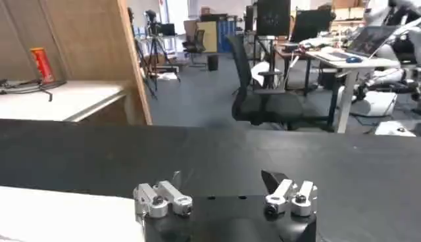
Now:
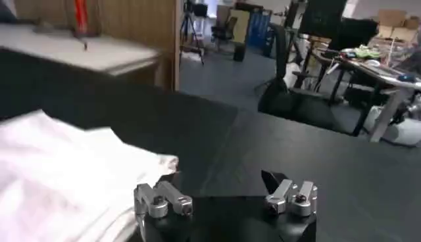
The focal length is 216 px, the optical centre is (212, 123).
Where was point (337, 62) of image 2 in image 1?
[297, 55]
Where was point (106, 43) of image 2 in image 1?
[72, 89]
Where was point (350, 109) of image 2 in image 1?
[324, 93]
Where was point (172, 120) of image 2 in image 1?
[126, 154]
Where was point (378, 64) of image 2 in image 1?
[332, 50]
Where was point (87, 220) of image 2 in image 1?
out of view
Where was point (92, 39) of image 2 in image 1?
[57, 88]
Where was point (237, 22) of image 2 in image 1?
[204, 33]
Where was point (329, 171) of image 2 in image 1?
[259, 169]
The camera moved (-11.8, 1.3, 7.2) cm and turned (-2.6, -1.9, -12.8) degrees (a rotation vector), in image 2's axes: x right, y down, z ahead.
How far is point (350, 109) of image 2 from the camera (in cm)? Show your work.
Same point in image 1: (324, 93)
Lens distortion: small
Corrected for the turn = (324, 93) rotated by (2.6, 1.9, 12.8) degrees = (339, 109)
Parallax in x = 339 − 350 = -11 px
Pixels from centre = 339 − 212 = 127 px
Depth = (focal length × move right − pixels from centre × move ahead) / parallax = (216 × (-11.8) − 127 × 7.2) / (-11) = (-2548.8 − 914.4) / (-11) = -3463.2 / (-11) = 314.8 cm
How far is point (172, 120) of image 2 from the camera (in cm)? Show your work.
Same point in image 1: (126, 154)
Lens distortion: small
Corrected for the turn = (126, 154) rotated by (2.6, 1.9, 12.8) degrees = (131, 125)
Parallax in x = 131 − 172 = -41 px
Pixels from centre = 131 − 212 = -81 px
Depth = (focal length × move right − pixels from centre × move ahead) / parallax = (216 × (-11.8) − (-81) × 7.2) / (-41) = (-2548.8 − (-583.2)) / (-41) = -1965.6 / (-41) = 47.9 cm
